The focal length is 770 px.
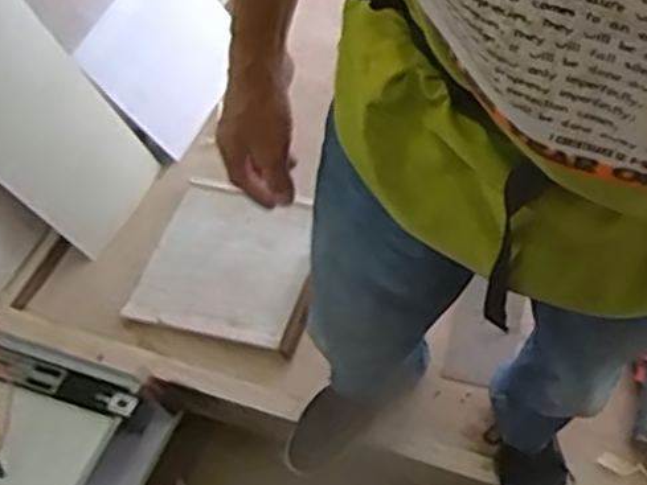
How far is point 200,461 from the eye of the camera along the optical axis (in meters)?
1.636

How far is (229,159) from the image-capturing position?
2.158 ft

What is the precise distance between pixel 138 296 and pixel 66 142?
0.968 feet

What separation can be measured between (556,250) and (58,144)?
116.8cm

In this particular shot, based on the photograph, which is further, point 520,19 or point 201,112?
point 201,112

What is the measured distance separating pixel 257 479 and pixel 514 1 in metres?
1.468

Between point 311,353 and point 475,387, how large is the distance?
0.923 feet

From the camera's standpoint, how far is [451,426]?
1315 millimetres

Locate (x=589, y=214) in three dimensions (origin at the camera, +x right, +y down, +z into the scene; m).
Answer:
(0.149, -0.014, 0.414)

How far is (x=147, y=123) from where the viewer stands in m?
1.602

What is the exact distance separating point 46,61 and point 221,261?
440 millimetres

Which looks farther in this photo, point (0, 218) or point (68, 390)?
point (0, 218)

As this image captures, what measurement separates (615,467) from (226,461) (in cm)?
75.9

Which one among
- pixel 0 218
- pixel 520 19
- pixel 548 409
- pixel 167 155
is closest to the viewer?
pixel 520 19

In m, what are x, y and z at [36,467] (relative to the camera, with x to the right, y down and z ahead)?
(-0.380, 0.307, 1.261)

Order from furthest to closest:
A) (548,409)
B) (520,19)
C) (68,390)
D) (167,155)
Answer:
(167,155) → (68,390) → (548,409) → (520,19)

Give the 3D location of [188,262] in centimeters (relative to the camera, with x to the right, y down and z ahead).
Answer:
(-22.8, 3.0, 151.8)

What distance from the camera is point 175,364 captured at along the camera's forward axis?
139.9cm

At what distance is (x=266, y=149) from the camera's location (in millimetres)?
611

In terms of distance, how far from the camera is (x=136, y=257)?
5.202 ft

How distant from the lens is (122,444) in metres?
1.449

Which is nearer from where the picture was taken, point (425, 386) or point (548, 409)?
point (548, 409)

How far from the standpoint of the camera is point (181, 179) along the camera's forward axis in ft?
5.335
